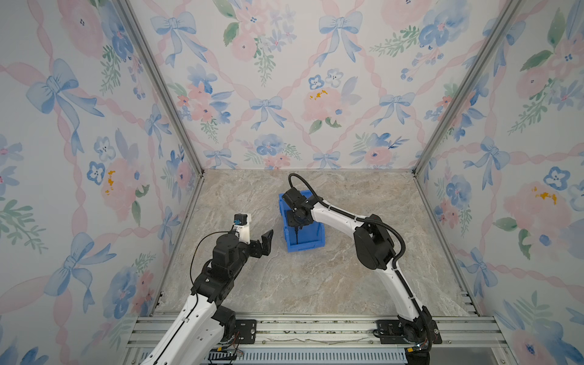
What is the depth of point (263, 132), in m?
1.078
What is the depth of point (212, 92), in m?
0.932
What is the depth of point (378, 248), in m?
0.617
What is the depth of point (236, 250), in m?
0.586
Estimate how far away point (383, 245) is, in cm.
62.5
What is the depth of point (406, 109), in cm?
98.3
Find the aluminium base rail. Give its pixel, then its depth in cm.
(273, 331), 76.9 cm
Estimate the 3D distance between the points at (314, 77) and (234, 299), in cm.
89.6
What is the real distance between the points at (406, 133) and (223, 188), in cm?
93.6
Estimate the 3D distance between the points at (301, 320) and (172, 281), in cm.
51.1
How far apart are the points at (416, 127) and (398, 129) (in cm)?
8.5
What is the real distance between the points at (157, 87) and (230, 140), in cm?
35.1
